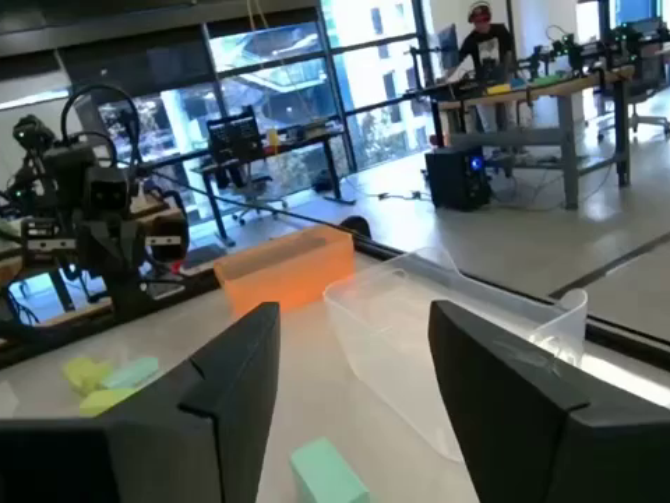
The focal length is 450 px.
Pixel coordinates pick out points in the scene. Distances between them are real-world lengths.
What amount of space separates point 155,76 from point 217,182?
3.497ft

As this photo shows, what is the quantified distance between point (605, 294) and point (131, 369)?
6.953 ft

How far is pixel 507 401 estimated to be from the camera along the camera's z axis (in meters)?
0.07

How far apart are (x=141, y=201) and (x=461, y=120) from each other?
11.468ft

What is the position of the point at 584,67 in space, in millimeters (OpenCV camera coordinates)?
(1681, -1240, 3087)

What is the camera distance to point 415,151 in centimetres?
498.4

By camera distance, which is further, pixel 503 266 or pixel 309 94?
pixel 309 94

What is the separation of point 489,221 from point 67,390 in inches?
122.73

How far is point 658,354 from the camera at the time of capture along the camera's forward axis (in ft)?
1.16

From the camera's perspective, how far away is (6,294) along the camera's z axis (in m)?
1.56

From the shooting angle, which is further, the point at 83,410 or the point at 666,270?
the point at 666,270

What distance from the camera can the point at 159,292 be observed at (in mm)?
739

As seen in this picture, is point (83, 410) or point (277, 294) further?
point (277, 294)

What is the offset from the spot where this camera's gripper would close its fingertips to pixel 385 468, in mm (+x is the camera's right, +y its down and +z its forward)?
(29, 135, 211)

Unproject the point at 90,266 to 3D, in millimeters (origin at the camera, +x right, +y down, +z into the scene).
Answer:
(-283, 17, 514)

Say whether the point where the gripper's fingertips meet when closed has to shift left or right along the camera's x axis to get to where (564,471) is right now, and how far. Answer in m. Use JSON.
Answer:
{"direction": "right", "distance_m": 0.023}

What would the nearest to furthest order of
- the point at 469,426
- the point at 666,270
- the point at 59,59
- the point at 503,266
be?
1. the point at 469,426
2. the point at 666,270
3. the point at 503,266
4. the point at 59,59

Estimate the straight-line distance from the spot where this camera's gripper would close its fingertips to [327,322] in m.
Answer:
0.46

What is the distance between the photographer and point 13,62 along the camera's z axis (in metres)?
3.63

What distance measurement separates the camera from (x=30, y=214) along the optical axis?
53.5 cm

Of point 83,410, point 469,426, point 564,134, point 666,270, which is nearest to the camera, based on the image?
point 469,426

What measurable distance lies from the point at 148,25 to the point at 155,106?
68.1 centimetres

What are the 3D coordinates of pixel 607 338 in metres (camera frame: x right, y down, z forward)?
(0.232, 0.074, 0.390)

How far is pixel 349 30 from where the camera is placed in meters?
4.54

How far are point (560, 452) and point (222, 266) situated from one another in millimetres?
648

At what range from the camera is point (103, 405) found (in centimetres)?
45.6

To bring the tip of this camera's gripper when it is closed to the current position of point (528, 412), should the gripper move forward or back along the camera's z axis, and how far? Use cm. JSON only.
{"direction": "back", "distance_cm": 4.1}
